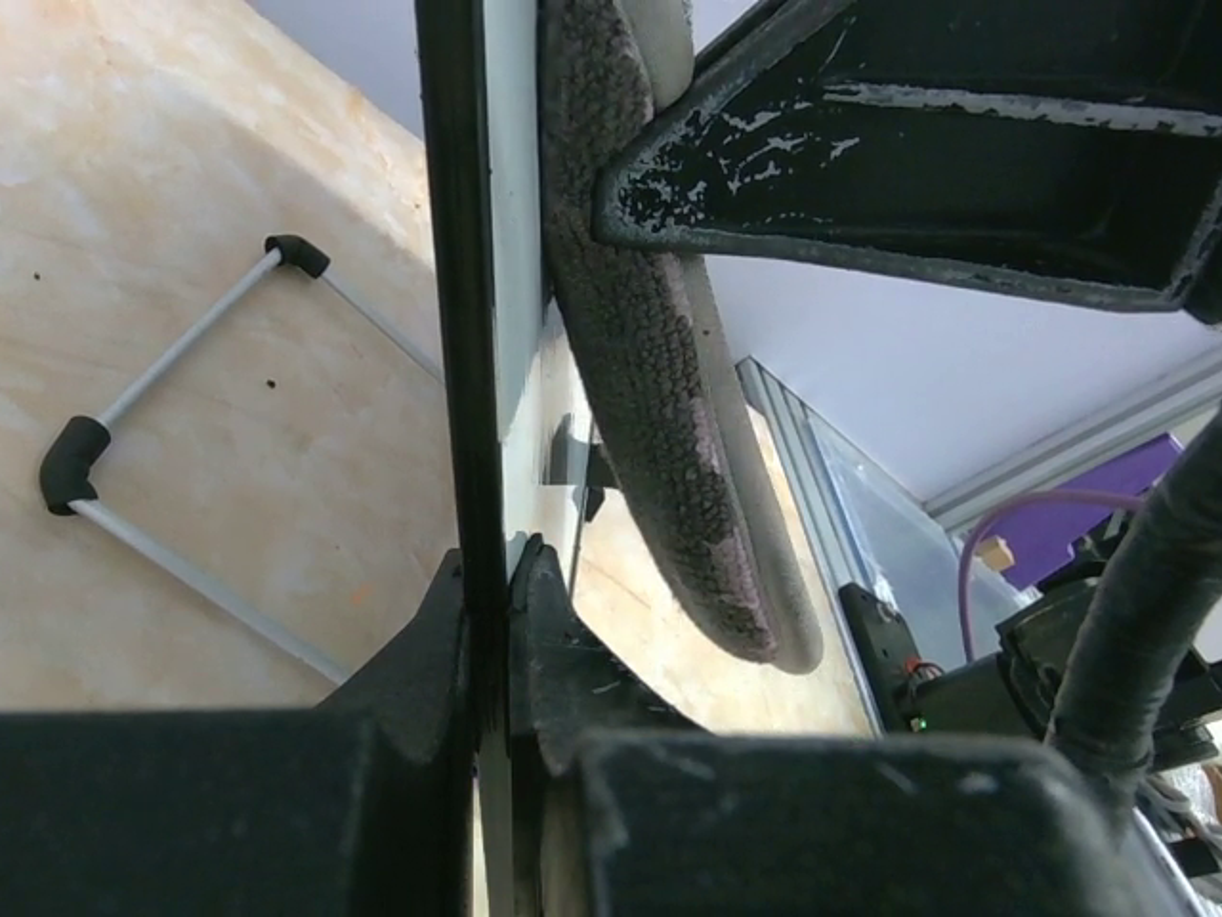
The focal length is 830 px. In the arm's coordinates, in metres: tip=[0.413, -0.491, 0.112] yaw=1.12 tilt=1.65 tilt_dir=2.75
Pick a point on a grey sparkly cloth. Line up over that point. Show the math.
Grey sparkly cloth: pixel (632, 295)
Where the gripper would land: (497, 565)
Offset right in the picture ≈ -0.012 m, after correcting for the viewing angle (in raw pixels, the point is right of the landing spot)
Offset up in the picture ≈ 0.018 m
Picture right, in the arm's axes = (cos(yaw), sin(yaw)) = (cos(1.12), sin(1.12)) = (0.436, 0.900)
Picture up, in the arm's axes = (-sin(yaw), cos(yaw)) = (-0.900, 0.436)
Move = offset right · picture right + offset up · picture up = -0.012 · (0.436, 0.900) + 0.018 · (-0.900, 0.436) = (-0.021, -0.003) m
Target = tip + move = (0.413, -0.491) + (-0.021, -0.003) = (0.392, -0.494) m
Distance to move = √((-0.021)² + (-0.003)²) = 0.021 m
Lined up before the move (within 0.02 m)? 0.021 ≥ 0.02, so no
